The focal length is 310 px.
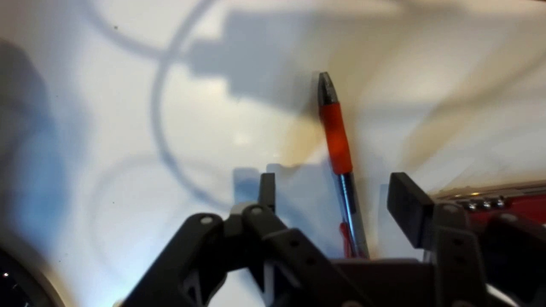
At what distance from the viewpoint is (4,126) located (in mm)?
174

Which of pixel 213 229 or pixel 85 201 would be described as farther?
pixel 85 201

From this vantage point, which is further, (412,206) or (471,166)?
(471,166)

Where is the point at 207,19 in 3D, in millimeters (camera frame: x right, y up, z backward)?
(-34, 69, -159)

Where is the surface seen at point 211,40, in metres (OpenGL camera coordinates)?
(-0.033, 0.059, -0.162)

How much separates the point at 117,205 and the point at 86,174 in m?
0.025

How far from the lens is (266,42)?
16.2 cm

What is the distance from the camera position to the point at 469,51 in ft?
0.538

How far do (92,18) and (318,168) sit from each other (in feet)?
0.467

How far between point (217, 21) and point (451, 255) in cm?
14.3

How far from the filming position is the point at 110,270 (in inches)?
7.90

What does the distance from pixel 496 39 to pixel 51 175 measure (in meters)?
0.256

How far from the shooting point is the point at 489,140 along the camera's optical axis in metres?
0.177

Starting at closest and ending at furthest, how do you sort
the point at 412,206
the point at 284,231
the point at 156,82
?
1. the point at 284,231
2. the point at 412,206
3. the point at 156,82

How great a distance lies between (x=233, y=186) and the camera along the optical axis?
18.4cm

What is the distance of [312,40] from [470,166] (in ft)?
0.383

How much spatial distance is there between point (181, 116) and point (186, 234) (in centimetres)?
8.4

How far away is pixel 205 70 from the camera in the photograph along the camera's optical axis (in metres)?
0.166

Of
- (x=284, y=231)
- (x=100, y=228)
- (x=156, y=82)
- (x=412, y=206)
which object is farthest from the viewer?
(x=100, y=228)

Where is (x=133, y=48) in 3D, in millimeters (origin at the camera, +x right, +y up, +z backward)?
(-74, 55, -163)

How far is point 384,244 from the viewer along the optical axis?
195 mm

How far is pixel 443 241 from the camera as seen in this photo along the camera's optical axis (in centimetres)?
9.5

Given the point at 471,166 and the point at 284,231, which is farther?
the point at 471,166
